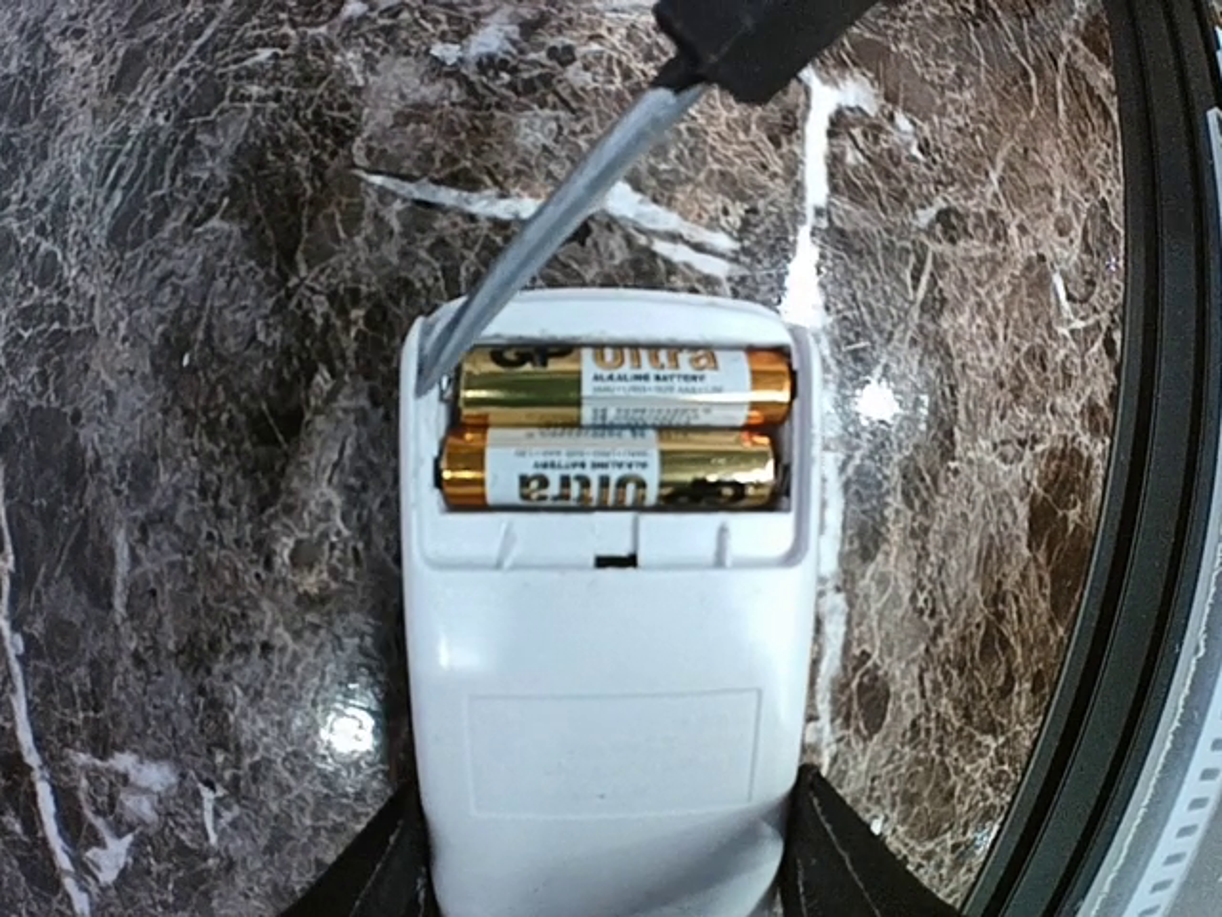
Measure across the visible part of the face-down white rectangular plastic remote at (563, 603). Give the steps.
Real size ≈ 5.2 cm
Opposite edges: (405, 603), (814, 603)
Apparent size = 814 - 405 = 409 px
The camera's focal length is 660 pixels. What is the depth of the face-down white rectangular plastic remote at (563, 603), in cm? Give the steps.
Depth = focal length * real size / apparent size = 660 * 5.2 / 409 = 8.4 cm
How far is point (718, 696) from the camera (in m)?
0.079
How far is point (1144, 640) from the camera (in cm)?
13.1
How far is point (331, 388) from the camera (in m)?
0.107
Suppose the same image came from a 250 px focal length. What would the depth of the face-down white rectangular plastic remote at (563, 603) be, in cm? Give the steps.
Depth = focal length * real size / apparent size = 250 * 5.2 / 409 = 3.2 cm
